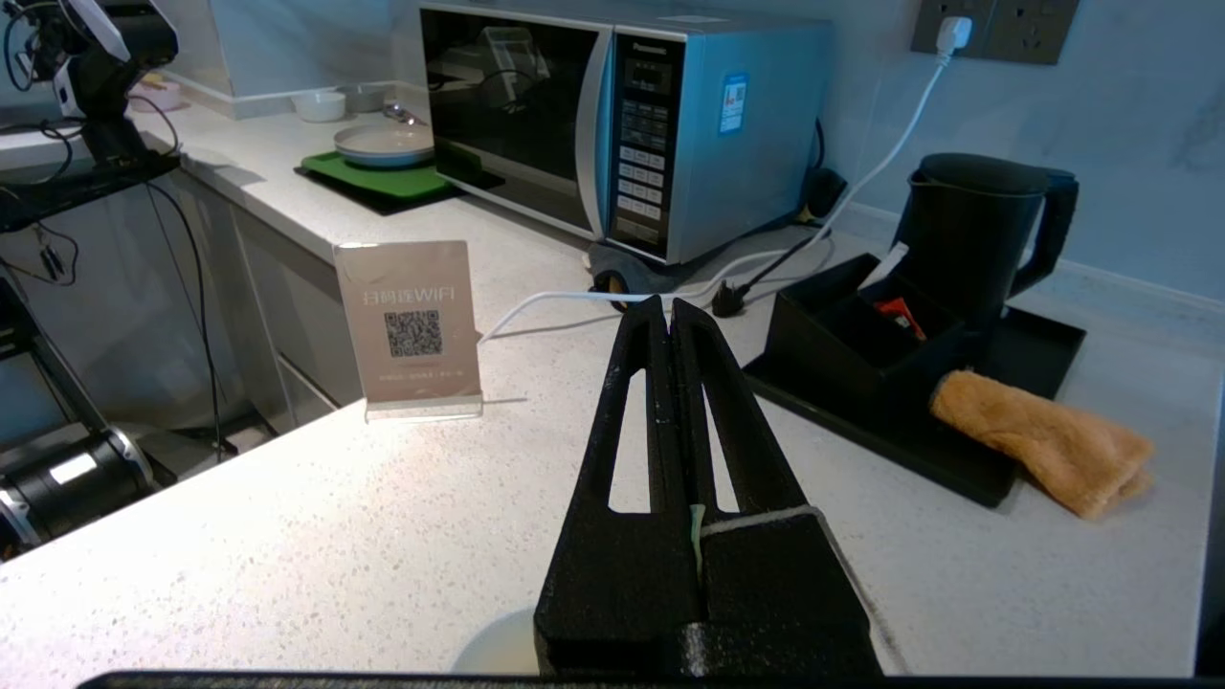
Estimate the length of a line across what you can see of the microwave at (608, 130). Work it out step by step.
True size ≈ 55.8 cm
Edges: (432, 122), (813, 140)
Size in the image = √((813 − 432)² + (140 − 122)²) = 381 px
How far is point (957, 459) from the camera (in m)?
0.518
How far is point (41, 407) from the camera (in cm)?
129.1
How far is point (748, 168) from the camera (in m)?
0.793
